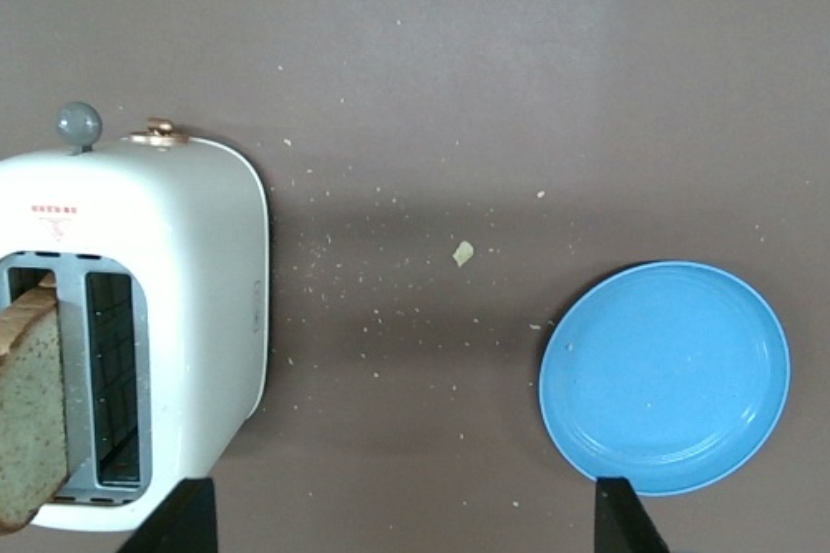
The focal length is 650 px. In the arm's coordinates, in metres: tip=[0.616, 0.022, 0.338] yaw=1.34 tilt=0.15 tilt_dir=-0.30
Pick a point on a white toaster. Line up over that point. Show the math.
White toaster: pixel (196, 306)
Spot straight below the gripper: (439, 224)
Offset right in the picture ≈ -0.133 m
Offset up in the picture ≈ -0.014 m
Picture right, in the arm's axes = (cos(yaw), sin(yaw)) = (cos(1.34), sin(1.34)) = (0.229, 0.973)
Picture up, in the arm's axes = (-sin(yaw), cos(yaw)) = (-0.973, 0.229)
Move = offset right × picture right + offset up × picture up = -0.133 × (0.229, 0.973) + (-0.014) × (-0.973, 0.229) = (-0.017, -0.133) m
New position = tip + move = (0.616, 0.022) + (-0.017, -0.133) = (0.599, -0.111) m
Length of the move = √((-0.017)² + (-0.133)²) = 0.134 m
Lined up before moving (within 0.02 m)? 0.134 ≥ 0.02, so no
